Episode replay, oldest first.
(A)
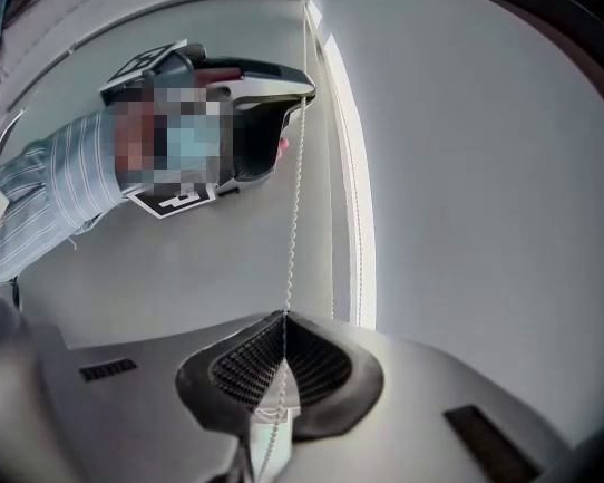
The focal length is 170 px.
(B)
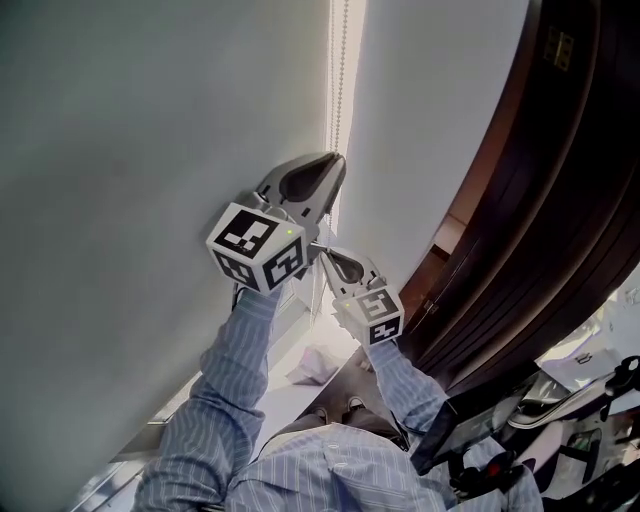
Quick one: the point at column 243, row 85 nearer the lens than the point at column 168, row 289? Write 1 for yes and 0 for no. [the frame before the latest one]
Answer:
1
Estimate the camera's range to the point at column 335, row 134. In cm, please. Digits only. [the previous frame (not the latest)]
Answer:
25.5
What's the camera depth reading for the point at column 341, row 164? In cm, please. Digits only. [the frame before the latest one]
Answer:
24.6
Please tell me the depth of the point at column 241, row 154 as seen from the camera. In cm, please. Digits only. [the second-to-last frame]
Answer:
13.2
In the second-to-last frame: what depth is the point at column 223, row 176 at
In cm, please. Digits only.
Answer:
12.4
